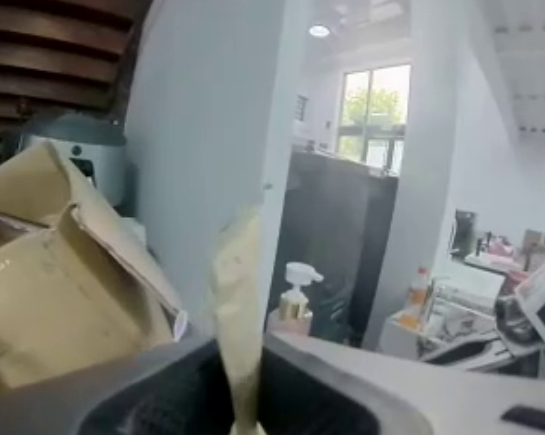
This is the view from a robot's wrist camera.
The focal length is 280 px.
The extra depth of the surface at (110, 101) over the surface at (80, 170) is 89.0 centimetres.
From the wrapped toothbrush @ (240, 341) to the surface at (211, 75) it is 110.0 centimetres.
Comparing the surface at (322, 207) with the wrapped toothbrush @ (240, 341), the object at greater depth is the surface at (322, 207).
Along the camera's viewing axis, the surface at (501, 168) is 451.2 centimetres out.
